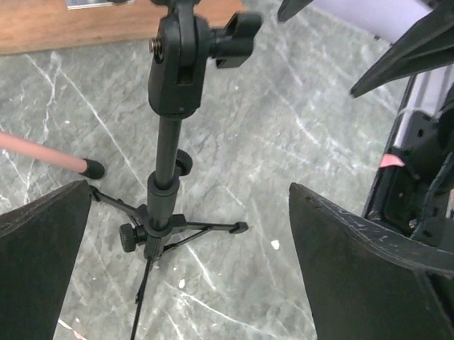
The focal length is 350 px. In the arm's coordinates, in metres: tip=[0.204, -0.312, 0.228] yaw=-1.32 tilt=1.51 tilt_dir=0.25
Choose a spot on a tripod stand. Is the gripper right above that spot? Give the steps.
Tripod stand: at (187, 42)
Spot straight below the gripper: (160, 299)
Gap right in the image ≈ -0.008 m (measured in the arm's xy plane; from this camera angle, the point appears right of the landing spot)
Gap up in the image ≈ 0.021 m
Image right, in the arm's axes = (cos(yaw), sin(yaw)) = (cos(-1.32), sin(-1.32)) = (0.248, -0.969)
Image up, in the arm's axes = (-sin(yaw), cos(yaw)) = (0.969, 0.248)
Move = gap right * image right + gap up * image up = -0.008 * (0.248, -0.969) + 0.021 * (0.969, 0.248) = (0.018, 0.013) m
Target = tip + move = (0.204, -0.312) + (0.018, 0.013) = (0.222, -0.299) m
Length of the move = sqrt(0.018^2 + 0.013^2) = 0.022 m
Lined up (within 0.02 m)? 0.022 >= 0.02, so no
